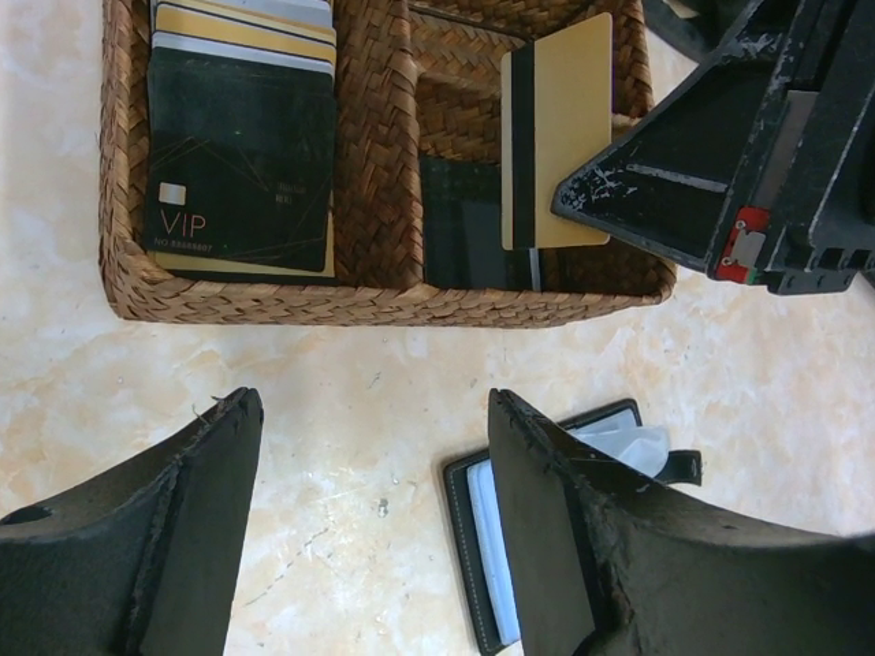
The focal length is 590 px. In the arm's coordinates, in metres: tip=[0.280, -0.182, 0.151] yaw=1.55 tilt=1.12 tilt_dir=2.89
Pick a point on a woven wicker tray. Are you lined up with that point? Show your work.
Woven wicker tray: pixel (372, 298)
Going straight down, the gripper lands at: (245, 423)
Error right in the image ≈ 0.028 m
Error up in the image ≈ 0.045 m
Image right, in the arm's axes = (cos(yaw), sin(yaw)) = (cos(1.55), sin(1.55)) = (0.021, 1.000)
Image up, in the arm's axes = (-sin(yaw), cos(yaw)) = (-1.000, 0.021)
Move = error right × image right + error up × image up = 0.028 × (0.021, 1.000) + 0.045 × (-1.000, 0.021) = (-0.044, 0.029) m
Goal = tip + move = (0.280, -0.182) + (-0.044, 0.029) = (0.236, -0.153) m
Length of the move = √((-0.044)² + 0.029²) = 0.053 m
Lined up (within 0.02 m)? 0.053 ≥ 0.02, so no
